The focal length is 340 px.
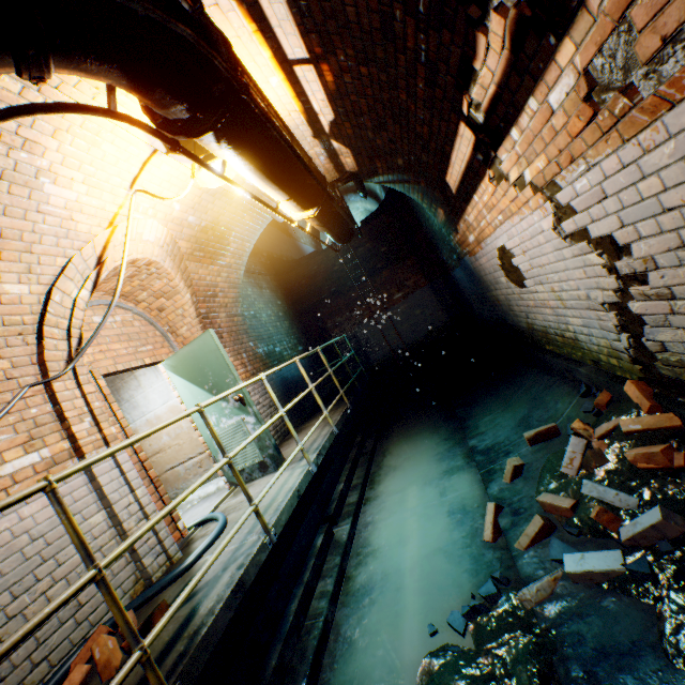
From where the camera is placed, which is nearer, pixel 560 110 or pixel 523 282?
pixel 560 110

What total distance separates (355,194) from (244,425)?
1937 centimetres

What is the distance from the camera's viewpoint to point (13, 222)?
2898 millimetres

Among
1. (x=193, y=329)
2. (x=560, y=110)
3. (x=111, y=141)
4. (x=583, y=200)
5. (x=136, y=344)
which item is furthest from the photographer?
(x=193, y=329)

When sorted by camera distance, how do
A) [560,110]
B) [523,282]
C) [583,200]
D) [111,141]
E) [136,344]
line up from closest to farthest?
[560,110], [583,200], [111,141], [523,282], [136,344]

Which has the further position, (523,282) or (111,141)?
(523,282)

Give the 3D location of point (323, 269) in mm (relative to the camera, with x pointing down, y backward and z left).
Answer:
(-2402, -11219, 614)

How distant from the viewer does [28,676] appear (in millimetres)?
2299

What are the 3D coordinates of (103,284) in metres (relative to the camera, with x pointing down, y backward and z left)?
(-0.73, -4.27, 2.98)

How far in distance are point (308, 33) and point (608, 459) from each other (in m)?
4.00

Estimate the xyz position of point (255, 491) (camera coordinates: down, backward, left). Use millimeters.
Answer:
(1866, -4281, 1090)

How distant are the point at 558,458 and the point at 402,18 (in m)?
3.56

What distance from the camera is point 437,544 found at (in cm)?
324

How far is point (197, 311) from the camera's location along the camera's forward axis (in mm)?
5453

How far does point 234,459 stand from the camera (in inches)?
191

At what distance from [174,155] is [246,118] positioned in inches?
81.9

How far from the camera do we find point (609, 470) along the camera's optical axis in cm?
246

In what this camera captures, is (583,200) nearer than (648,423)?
Yes

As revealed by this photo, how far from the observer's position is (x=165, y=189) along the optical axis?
4.13 metres

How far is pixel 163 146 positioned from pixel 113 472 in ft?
10.8

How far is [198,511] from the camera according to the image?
15.8 ft

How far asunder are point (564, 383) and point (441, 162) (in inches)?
114

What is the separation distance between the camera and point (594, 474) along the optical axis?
99.6 inches
